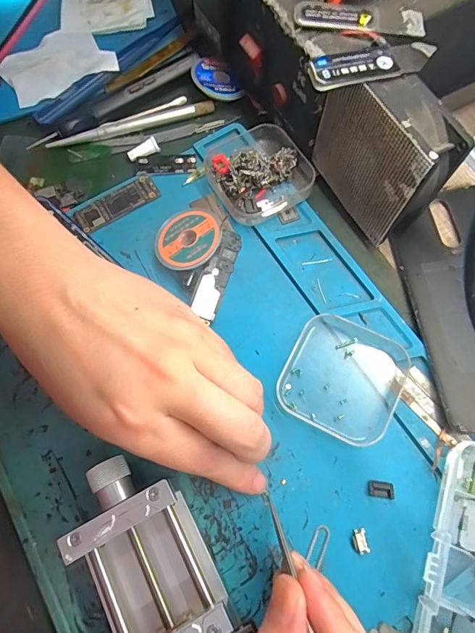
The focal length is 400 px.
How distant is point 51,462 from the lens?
0.750 feet

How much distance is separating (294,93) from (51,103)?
190mm

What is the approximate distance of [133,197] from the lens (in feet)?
0.92

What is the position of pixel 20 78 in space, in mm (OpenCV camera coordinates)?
(-171, -188, 318)

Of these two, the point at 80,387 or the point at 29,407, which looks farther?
the point at 29,407

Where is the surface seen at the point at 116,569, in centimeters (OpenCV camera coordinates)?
(-6.0, 12.7, 20.2)

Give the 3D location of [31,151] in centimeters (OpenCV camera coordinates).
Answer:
(-15.2, -12.2, 29.8)

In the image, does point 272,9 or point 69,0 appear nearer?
point 272,9

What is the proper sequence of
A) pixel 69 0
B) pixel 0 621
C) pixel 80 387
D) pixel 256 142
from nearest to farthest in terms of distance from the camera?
pixel 80 387, pixel 0 621, pixel 256 142, pixel 69 0

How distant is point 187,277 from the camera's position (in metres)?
0.26

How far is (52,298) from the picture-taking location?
17.5cm

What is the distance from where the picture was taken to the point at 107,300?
181 mm

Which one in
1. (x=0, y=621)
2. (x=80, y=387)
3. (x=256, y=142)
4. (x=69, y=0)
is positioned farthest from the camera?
(x=69, y=0)

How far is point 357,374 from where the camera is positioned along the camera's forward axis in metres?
0.24

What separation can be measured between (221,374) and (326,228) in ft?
0.45

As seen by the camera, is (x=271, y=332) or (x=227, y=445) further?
(x=271, y=332)

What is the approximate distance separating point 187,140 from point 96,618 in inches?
11.96

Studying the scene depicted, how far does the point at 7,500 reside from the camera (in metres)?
0.22

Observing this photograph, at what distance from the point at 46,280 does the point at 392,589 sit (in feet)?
0.74

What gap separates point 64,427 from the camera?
0.24m

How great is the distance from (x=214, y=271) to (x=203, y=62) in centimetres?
17.0

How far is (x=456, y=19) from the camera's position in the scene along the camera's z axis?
0.39m

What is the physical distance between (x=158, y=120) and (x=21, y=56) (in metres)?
0.13
